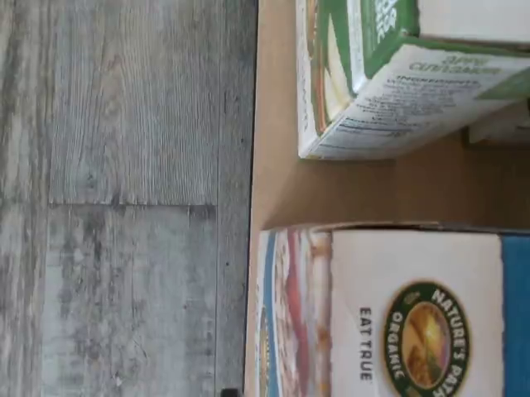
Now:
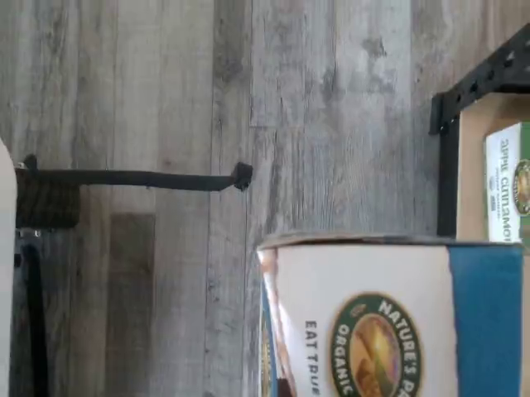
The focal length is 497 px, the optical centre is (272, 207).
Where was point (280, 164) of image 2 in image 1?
[20, 39]
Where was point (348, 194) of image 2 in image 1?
[124, 86]
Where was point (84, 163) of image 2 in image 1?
out of view
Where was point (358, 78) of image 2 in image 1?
out of view
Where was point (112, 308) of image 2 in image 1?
out of view
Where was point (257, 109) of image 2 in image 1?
out of view
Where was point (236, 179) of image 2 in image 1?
out of view
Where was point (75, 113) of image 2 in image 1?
out of view
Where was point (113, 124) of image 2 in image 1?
out of view
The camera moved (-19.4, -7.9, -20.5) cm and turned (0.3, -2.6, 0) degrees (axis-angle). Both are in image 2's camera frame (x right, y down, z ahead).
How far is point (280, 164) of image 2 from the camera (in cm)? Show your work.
In image 1: (20, 39)
Lens distortion: small
Without the rotation = (20, 39) rotated by (-0.3, 2.6, 0) degrees = (48, 45)
Parallax in x = 48 - 280 = -232 px
Pixels from centre = 48 - 272 = -224 px
Depth = (focal length * move right - pixels from centre * move ahead) / parallax = (497 * (-19.4) - (-224) * (-20.5)) / (-232) = (-9641.8 - 4592) / (-232) = -14233.8 / (-232) = 61.4 cm
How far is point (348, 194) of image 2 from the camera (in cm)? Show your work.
In image 1: (124, 86)
Lens distortion: small
Without the rotation = (124, 86) rotated by (-0.3, 2.6, 0) degrees = (148, 90)
Parallax in x = 148 - 348 = -200 px
Pixels from centre = 148 - 272 = -124 px
Depth = (focal length * move right - pixels from centre * move ahead) / parallax = (497 * (-19.4) - (-124) * (-20.5)) / (-200) = (-9641.8 - 2542) / (-200) = -12183.8 / (-200) = 60.9 cm
